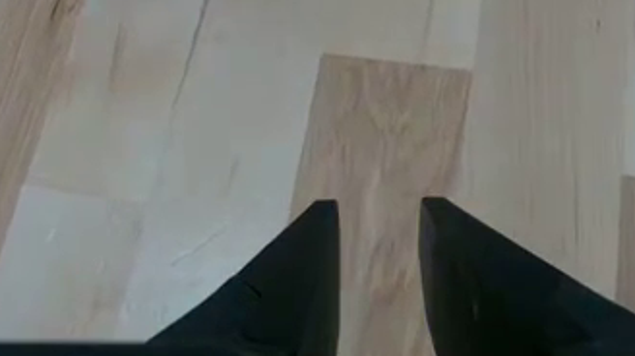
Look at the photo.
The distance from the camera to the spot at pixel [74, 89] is 20.6cm.
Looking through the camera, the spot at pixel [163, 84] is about 20.1cm away.
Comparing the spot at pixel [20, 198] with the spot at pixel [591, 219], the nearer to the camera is the spot at pixel [591, 219].
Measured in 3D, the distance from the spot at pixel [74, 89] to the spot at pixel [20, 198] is 3.8cm.
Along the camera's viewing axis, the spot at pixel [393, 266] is 17.6cm out.
